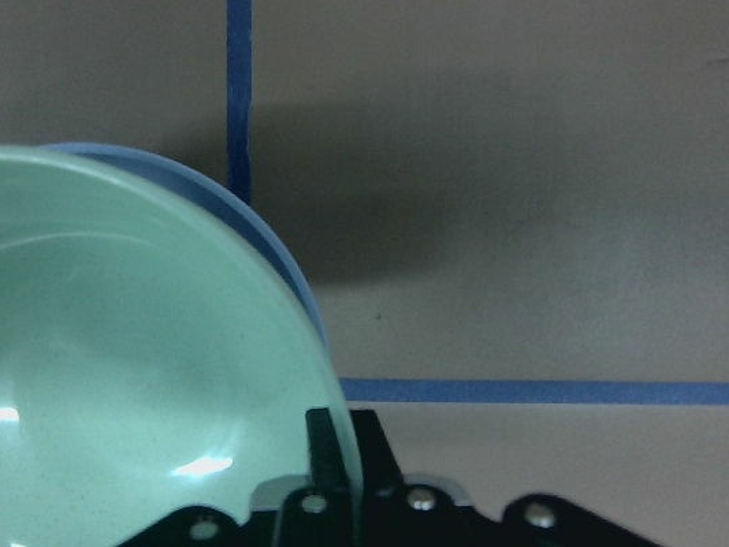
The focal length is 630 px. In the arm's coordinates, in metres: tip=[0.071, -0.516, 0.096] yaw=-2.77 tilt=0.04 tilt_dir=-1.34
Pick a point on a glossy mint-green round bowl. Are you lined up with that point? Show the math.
Glossy mint-green round bowl: at (82, 361)
Where the gripper would land: (325, 341)
Offset right in the image ≈ -0.081 m
Offset up in the image ≈ 0.011 m (measured in the arm's xy plane; from this camera angle, the point appears below the landing spot)
Image right, in the arm's axes = (cos(yaw), sin(yaw)) = (cos(-2.77), sin(-2.77)) = (-0.932, -0.363)
Image up, in the arm's axes = (-sin(yaw), cos(yaw)) = (0.363, -0.932)
Move = offset right × image right + offset up × image up = -0.081 × (-0.932, -0.363) + 0.011 × (0.363, -0.932) = (0.079, 0.019) m
Target = tip + move = (0.071, -0.516) + (0.079, 0.019) = (0.150, -0.497) m
Length of the move = √(0.079² + 0.019²) = 0.081 m
Lined up (within 0.02 m)? 0.081 ≥ 0.02, so no
